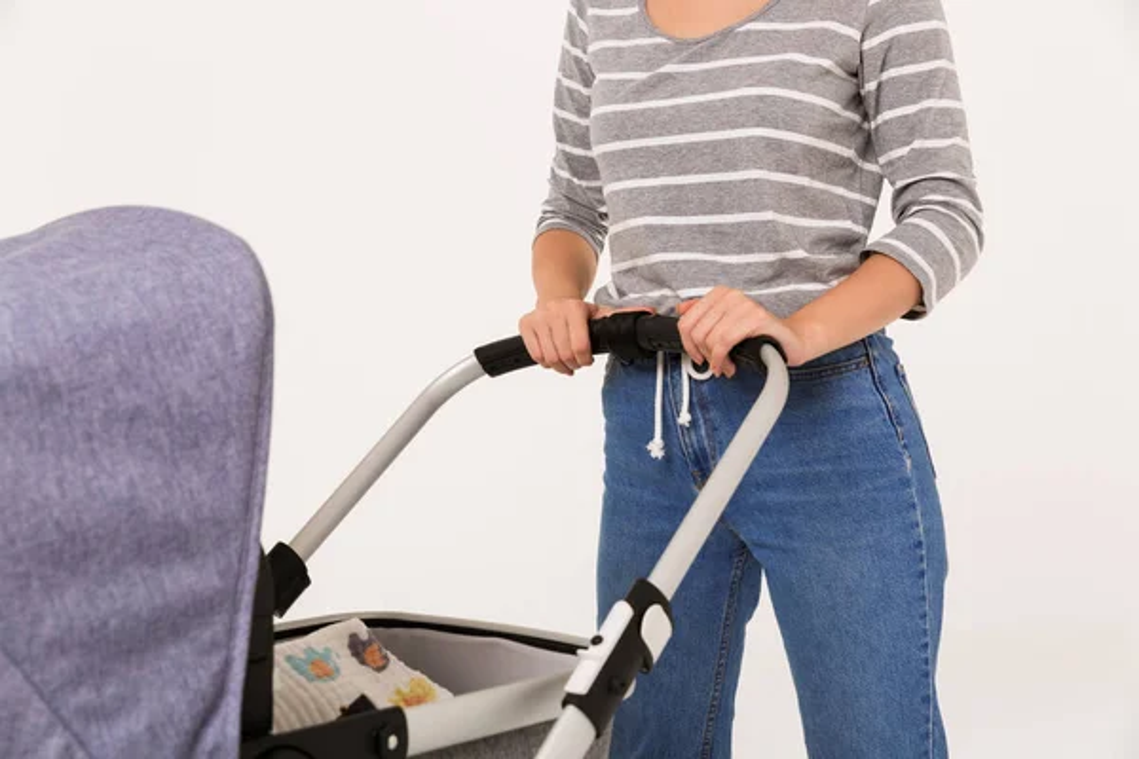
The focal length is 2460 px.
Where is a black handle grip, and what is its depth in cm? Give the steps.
Position in the image: (616, 342)
Opposite edges: (475, 350), (771, 338)
Apparent span = √((771 − 475)² + (350 − 338)²) = 296 px
True span ≈ 30.3 cm
Distance = focal length × true span ÷ apparent span = 2460 × 30.3 ÷ 296 = 251.8 cm
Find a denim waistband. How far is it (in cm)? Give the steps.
Position in the image: (813, 363)
Opposite edges: (614, 359), (891, 348)
Apparent span = √((891 − 614)² + (359 − 348)²) = 277 px
True span ≈ 28.2 cm
Distance = focal length × true span ÷ apparent span = 2460 × 28.2 ÷ 277 = 250.4 cm
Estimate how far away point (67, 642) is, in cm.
201.3
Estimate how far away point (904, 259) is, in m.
2.408
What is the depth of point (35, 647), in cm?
199.7
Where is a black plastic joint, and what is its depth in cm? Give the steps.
Position in the image: (621, 661)
Opposite edges: (593, 725), (657, 589)
Apparent span = √((657 − 593)² + (725 − 589)²) = 150 px
True span ≈ 13.5 cm
Distance = focal length × true span ÷ apparent span = 2460 × 13.5 ÷ 150 = 221.4 cm
